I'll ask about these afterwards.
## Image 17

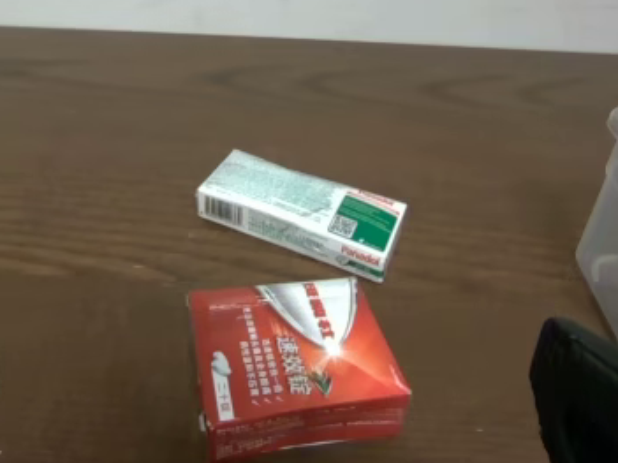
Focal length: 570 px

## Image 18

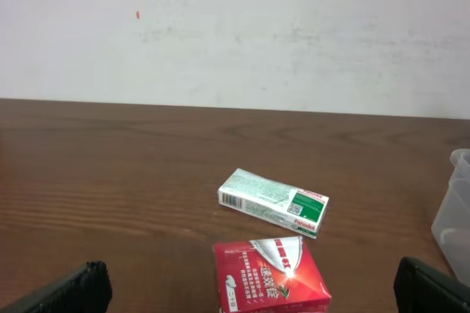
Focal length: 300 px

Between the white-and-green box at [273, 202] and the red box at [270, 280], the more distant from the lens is the white-and-green box.
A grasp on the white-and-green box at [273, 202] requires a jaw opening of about 0.047 meters.
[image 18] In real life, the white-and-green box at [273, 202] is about 0.117 meters long.
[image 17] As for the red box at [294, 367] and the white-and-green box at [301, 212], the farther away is the white-and-green box.
